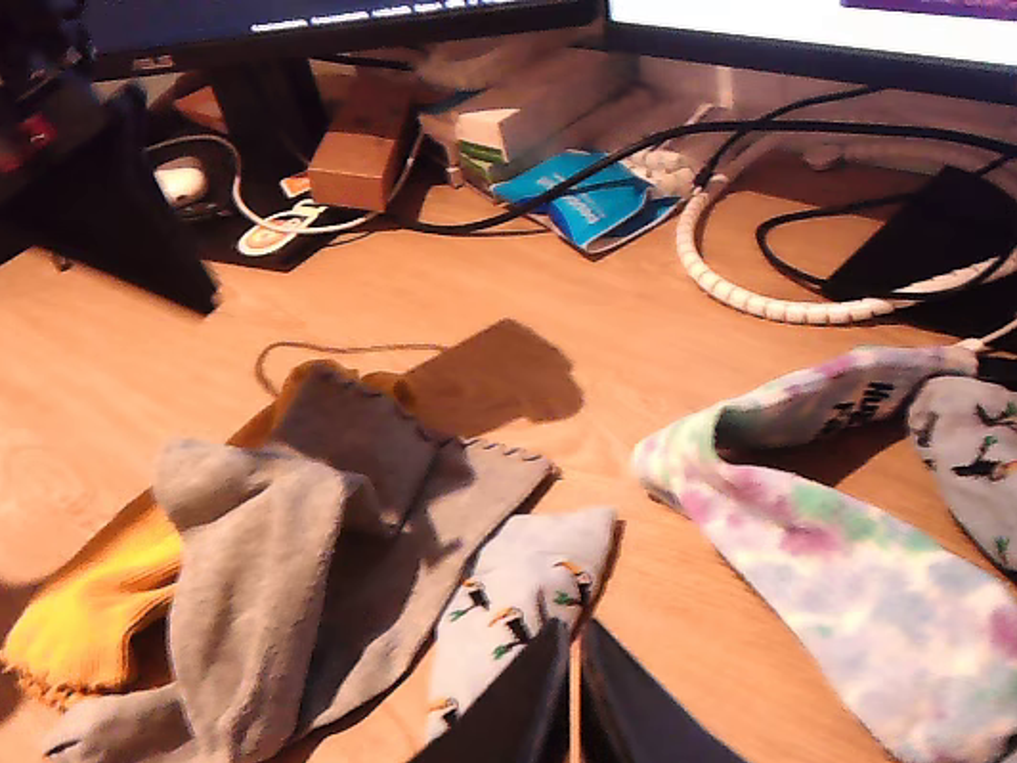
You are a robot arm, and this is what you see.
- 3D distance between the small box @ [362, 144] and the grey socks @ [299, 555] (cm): 40.6
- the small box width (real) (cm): 6.5
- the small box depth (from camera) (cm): 64.1
